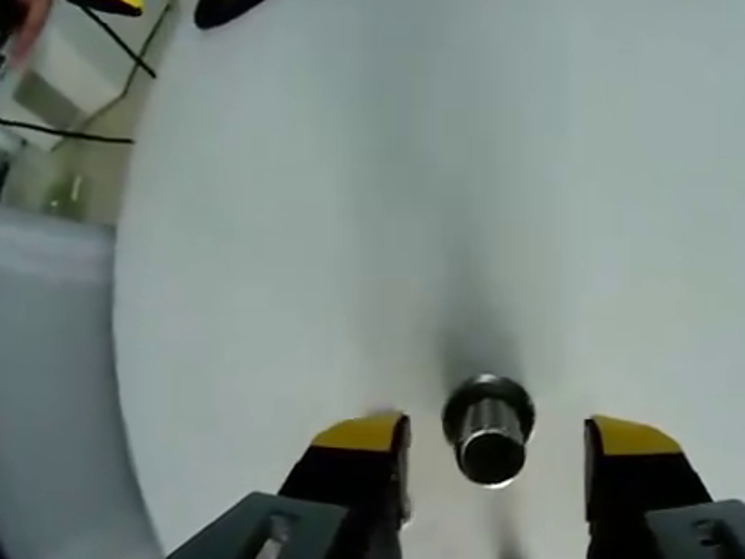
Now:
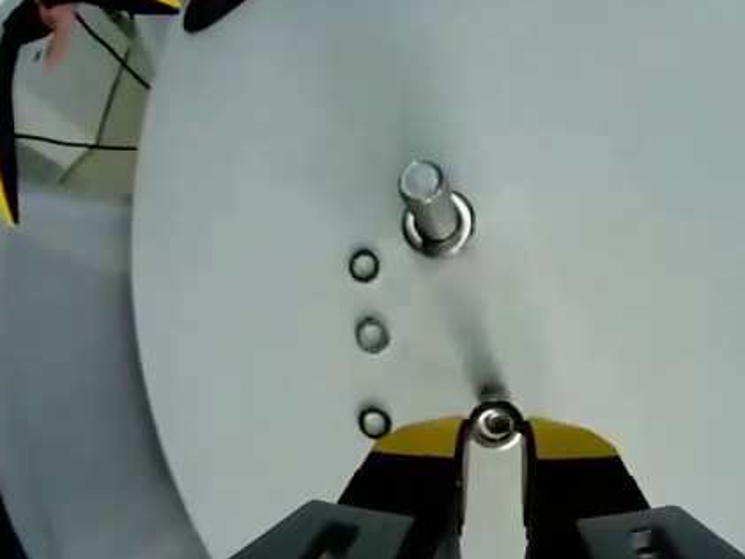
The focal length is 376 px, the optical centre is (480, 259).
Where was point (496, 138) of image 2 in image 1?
[575, 293]
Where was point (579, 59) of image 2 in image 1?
[687, 183]
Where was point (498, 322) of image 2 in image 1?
[536, 512]
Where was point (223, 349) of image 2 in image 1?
[221, 465]
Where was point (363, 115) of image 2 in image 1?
[404, 222]
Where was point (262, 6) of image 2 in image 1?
[291, 4]
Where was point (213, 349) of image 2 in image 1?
[208, 460]
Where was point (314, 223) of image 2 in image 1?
[330, 362]
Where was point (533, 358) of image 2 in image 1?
[565, 544]
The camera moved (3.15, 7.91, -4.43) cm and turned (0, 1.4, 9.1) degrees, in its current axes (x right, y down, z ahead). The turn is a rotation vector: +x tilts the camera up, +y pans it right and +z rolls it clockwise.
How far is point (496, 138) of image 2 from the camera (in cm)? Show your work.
In image 1: (575, 293)
Lens distortion: small
Without the rotation = (575, 293) rotated by (0, -1.4, -9.1) degrees = (569, 278)
Shift in y = 278 - 138 = 140 px
Pixels from centre = 278 - 259 = 19 px
Depth = (focal length * move down - pixels from centre * move ahead) / shift = (376 * 7.91 - 19 * (-4.43)) / 140 = (2974.16 - (-84.17)) / 140 = 3058.33 / 140 = 21.8 cm
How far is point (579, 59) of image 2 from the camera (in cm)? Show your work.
In image 1: (687, 183)
Lens distortion: too large to triangulate
Depth: about 22.4 cm
